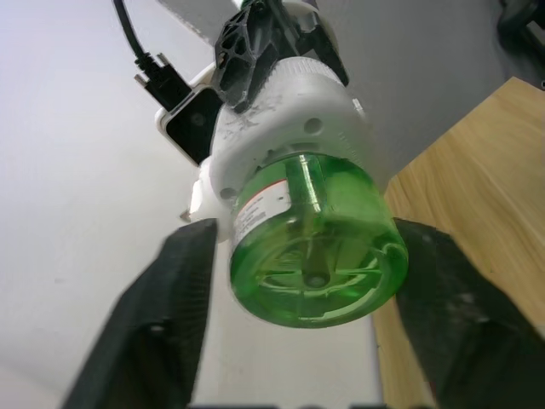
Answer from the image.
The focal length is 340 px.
Ranking point (514, 18) and point (335, 139) by distance from the camera, which comes out farther?

point (514, 18)

Give the depth of point (513, 230) relative to the camera. Report lengths in mm.

311

Depth of point (92, 205) from the viewer, in mm?

271

How much distance lies between point (335, 139) and point (511, 129), point to point, in mm?

398

Which has the lower depth value, point (309, 134) or point (511, 129)?

point (309, 134)

the depth at point (349, 292), in mm?

85

